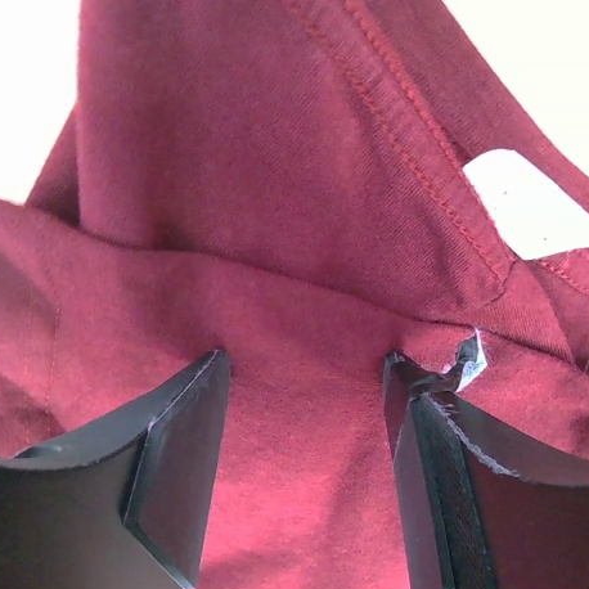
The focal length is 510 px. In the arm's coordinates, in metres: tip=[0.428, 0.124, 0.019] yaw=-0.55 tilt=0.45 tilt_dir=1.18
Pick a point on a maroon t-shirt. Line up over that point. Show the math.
Maroon t-shirt: at (252, 192)
Spot straight below the gripper: (305, 361)
Offset right in the image: about -0.014 m
Offset up in the image: about 0.050 m
Image right, in the arm's axes = (cos(yaw), sin(yaw)) = (cos(-0.55), sin(-0.55)) = (0.853, -0.523)
Image up, in the arm's axes = (-sin(yaw), cos(yaw)) = (0.523, 0.853)
Move = offset right * image right + offset up * image up = -0.014 * (0.853, -0.523) + 0.050 * (0.523, 0.853) = (0.014, 0.050) m
New position = tip + move = (0.428, 0.124) + (0.014, 0.050) = (0.442, 0.174) m
Distance to move = sqrt(0.014^2 + 0.050^2) = 0.052 m
Already lined up (within 0.02 m)? 0.052 >= 0.02, so no
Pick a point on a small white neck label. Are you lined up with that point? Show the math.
Small white neck label: at (535, 217)
Spot straight below the gripper: (305, 361)
Offset right in the image: about 0.061 m
Offset up in the image: about 0.046 m
Image right, in the arm's axes = (cos(yaw), sin(yaw)) = (cos(-0.55), sin(-0.55)) = (0.853, -0.523)
Image up, in the arm's axes = (-sin(yaw), cos(yaw)) = (0.523, 0.853)
Move = offset right * image right + offset up * image up = 0.061 * (0.853, -0.523) + 0.046 * (0.523, 0.853) = (0.076, 0.007) m
New position = tip + move = (0.428, 0.124) + (0.076, 0.007) = (0.504, 0.131) m
Distance to move = sqrt(0.076^2 + 0.007^2) = 0.076 m
Lined up (within 0.02 m)? 0.076 >= 0.02, so no
